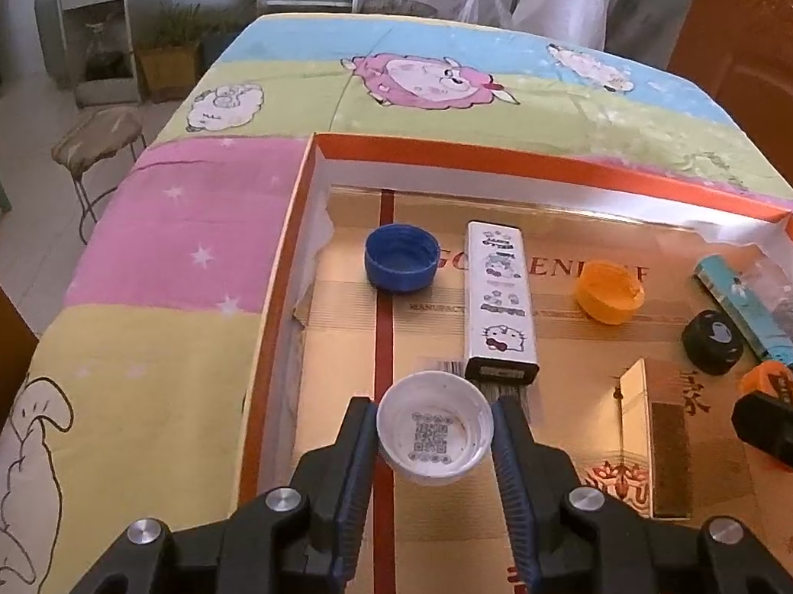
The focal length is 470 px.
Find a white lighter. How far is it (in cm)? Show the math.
Location: (501, 308)
Edge pixels: (465, 302), (530, 303)
Apparent size = sqrt((530 - 465)^2 + (303 - 302)^2) = 65 px
Real size: about 2.5 cm
Distance = focal length * real size / apparent size = 470 * 2.5 / 65 = 18.1 cm
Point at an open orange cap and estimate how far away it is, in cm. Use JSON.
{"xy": [608, 293], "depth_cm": 19.0}
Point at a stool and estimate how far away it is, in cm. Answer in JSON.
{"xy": [98, 136], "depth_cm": 84.2}
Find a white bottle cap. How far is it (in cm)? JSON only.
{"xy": [433, 428], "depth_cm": 12.1}
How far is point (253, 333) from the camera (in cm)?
16.5
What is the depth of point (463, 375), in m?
0.164
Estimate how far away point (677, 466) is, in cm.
13.3
